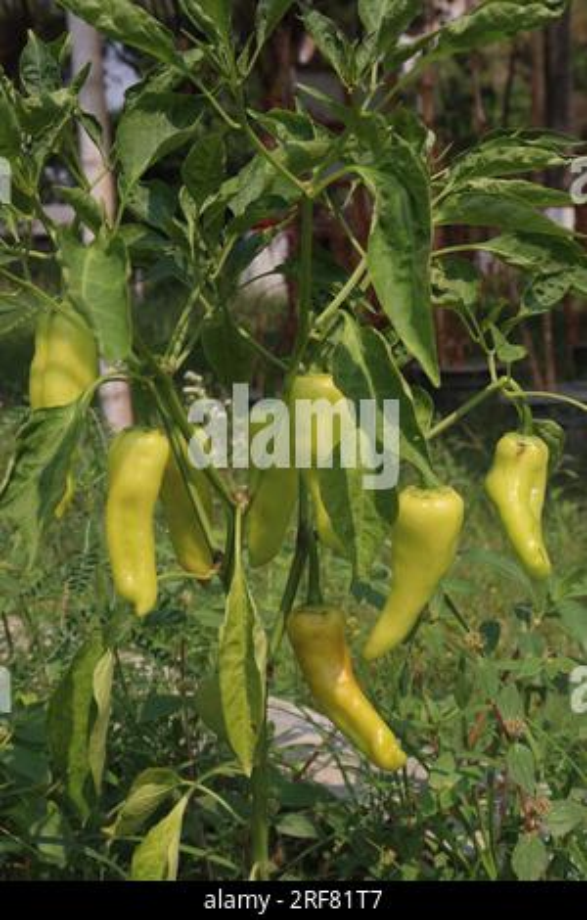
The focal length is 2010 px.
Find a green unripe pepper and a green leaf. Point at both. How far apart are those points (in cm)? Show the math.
Green unripe pepper: pixel (417, 560), depth ~ 110.4 cm
Green leaf: pixel (404, 251), depth ~ 97.9 cm
Gap across the image ~ 15.8 cm
Depth gap = 110.4 - 97.9 = 12.5 cm
Total distance = sqrt(gap across the image**2 + depth gap**2) = sqrt(15.8**2 + 12.5**2) = 20.1 cm
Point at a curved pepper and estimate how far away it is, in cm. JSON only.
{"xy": [61, 372], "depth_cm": 109.2}
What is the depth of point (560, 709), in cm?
142.2
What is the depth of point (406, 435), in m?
1.022
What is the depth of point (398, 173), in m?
0.994
